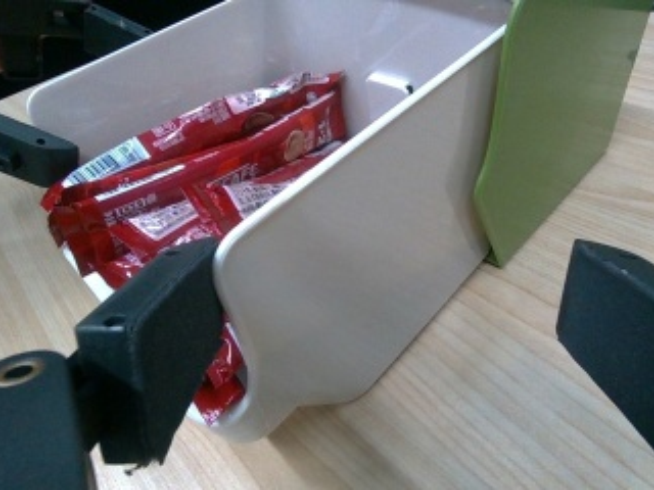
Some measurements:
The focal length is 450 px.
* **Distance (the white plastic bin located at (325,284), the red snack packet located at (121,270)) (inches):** 3.6
